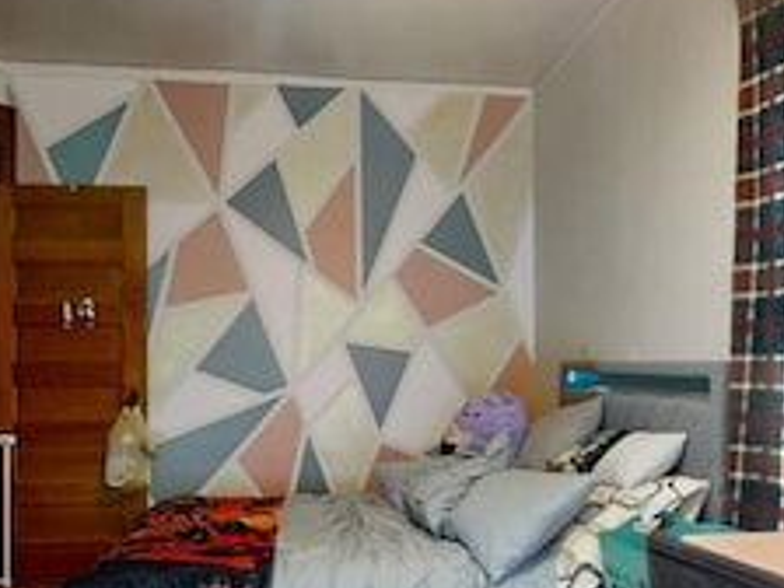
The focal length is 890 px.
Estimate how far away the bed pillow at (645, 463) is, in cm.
289.5
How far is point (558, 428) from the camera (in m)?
3.454
